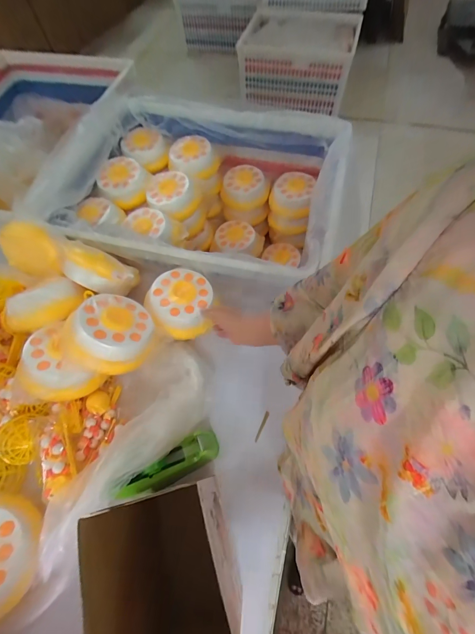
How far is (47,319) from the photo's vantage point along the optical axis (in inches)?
25.01

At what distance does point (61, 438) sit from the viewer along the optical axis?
1.869 feet

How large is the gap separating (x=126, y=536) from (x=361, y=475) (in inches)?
16.19

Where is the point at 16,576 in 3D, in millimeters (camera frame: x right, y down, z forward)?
(-358, 419, 466)

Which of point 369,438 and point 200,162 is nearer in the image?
point 369,438

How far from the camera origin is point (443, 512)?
183mm

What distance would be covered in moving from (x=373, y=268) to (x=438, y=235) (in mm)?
61

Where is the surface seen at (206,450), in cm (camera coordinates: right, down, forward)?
(-5.7, 24.8, 53.6)

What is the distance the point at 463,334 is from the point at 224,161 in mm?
1082

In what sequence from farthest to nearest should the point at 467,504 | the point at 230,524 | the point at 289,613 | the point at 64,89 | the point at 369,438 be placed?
the point at 64,89 > the point at 289,613 > the point at 230,524 > the point at 369,438 > the point at 467,504

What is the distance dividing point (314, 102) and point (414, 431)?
2756mm

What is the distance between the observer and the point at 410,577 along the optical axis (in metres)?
0.189

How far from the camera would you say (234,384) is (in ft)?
2.105

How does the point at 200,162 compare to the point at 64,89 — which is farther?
the point at 64,89

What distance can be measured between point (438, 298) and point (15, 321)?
28.91 inches

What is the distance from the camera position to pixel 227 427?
0.634m

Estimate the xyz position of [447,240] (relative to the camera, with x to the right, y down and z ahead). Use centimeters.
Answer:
(12.8, -4.7, 17.5)

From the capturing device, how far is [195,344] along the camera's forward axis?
0.686 metres

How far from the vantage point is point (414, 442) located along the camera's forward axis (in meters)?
0.184

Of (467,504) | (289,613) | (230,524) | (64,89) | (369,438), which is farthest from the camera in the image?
(64,89)

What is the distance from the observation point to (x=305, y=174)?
1.011 m

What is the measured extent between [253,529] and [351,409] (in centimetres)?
47.2

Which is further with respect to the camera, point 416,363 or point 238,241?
point 238,241
